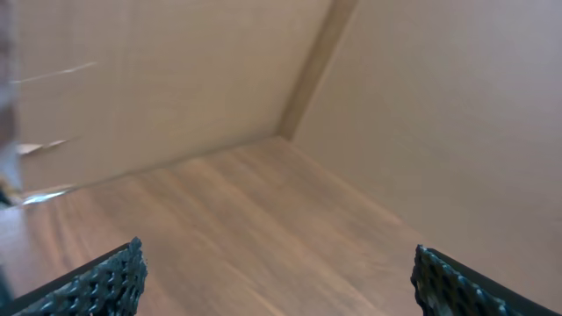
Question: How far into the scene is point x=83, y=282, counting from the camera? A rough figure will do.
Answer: Point x=83, y=282 sits about 7 centimeters away.

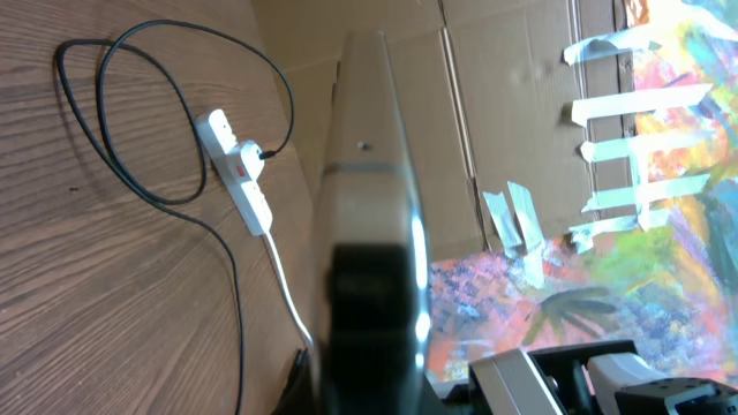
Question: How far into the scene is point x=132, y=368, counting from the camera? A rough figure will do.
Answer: Point x=132, y=368 sits about 32 centimeters away.

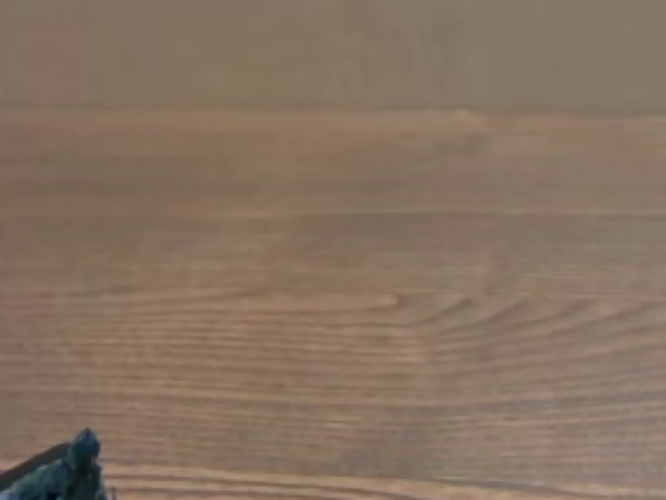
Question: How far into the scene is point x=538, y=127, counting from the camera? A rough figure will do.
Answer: Point x=538, y=127 sits about 57 centimeters away.

